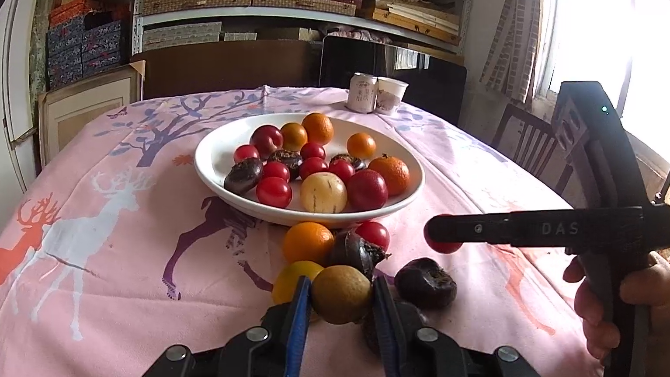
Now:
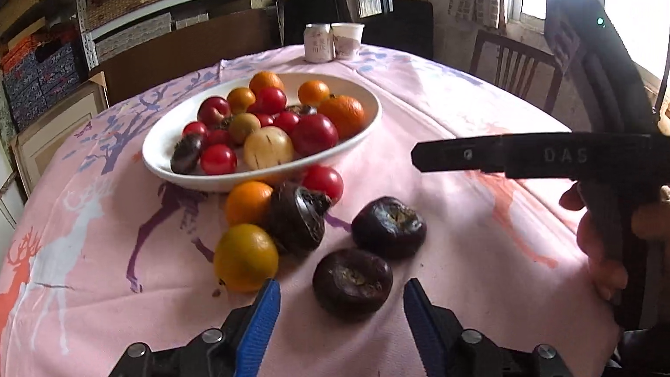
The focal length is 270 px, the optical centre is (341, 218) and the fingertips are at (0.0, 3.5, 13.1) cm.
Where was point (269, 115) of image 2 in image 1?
[321, 159]
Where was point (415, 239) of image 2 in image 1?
[447, 298]
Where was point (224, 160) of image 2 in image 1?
[281, 193]
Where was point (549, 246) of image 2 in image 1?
[550, 316]
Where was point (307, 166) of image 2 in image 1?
[362, 218]
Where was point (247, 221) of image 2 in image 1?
[309, 259]
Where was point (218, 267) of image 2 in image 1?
[276, 297]
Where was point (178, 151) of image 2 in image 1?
[236, 172]
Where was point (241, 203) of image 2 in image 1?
[303, 240]
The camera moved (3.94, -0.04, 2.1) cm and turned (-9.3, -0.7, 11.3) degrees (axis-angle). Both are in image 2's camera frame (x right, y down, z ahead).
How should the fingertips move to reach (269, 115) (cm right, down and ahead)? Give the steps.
Same point in image 1: (321, 159)
Lens distortion: too large to triangulate
Estimated depth ~ 24.5 cm
Right of the camera ~ -7.1 cm
Down from the camera ~ -10.1 cm
From the fingertips = (right, down, depth) - fingertips = (-7.1, -10.1, 24.5) - (0.0, 3.5, 13.1) = (-7.1, -13.6, 11.4) cm
If I closed now, would that point be between the fingertips? no
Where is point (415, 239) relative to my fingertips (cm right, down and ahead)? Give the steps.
Same point in image 1: (447, 298)
Lens distortion: too large to triangulate
Estimated depth ~ 15.7 cm
Right of the camera = (x - centre x) * depth / focal length = (415 - 341) * 15.7 / 270 = 4.3 cm
Down from the camera = (y - centre y) * depth / focal length = (239 - 218) * 15.7 / 270 = 1.2 cm
From the fingertips = (right, down, depth) - fingertips = (4.3, 1.2, 15.7) - (0.0, 3.5, 13.1) = (4.3, -2.3, 2.6) cm
If I closed now, would that point be between the fingertips? no
